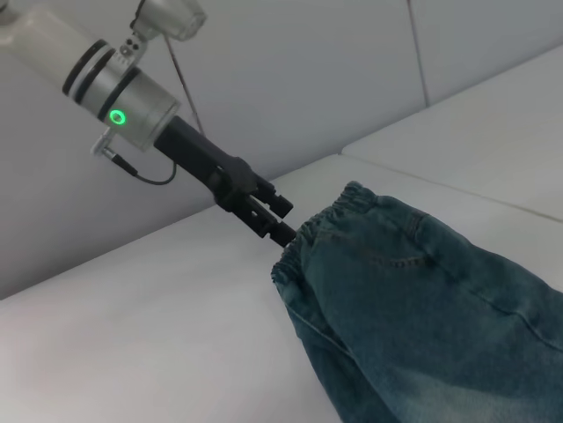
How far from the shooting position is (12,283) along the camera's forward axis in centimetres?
76.6

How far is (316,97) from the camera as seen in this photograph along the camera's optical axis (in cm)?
86.2

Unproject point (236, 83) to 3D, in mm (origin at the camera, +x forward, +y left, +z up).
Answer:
(800, 76, 194)

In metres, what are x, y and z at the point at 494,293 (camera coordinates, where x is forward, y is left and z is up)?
(0.419, -0.162, -0.062)

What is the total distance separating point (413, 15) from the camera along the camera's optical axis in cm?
88.1

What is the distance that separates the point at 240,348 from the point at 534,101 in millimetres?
616

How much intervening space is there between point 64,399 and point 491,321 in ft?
1.229

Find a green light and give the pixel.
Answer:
(115, 117)

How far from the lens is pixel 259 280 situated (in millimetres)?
579

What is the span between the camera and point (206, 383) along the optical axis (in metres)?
0.446

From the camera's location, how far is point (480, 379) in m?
0.353

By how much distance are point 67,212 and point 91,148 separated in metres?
0.104

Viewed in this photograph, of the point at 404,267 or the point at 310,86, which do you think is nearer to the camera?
the point at 404,267

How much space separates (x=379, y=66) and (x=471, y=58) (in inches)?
7.48

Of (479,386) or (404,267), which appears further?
(404,267)

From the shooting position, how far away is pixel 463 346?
0.385 meters

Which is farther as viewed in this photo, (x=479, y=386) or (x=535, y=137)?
(x=535, y=137)

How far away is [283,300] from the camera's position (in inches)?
20.01
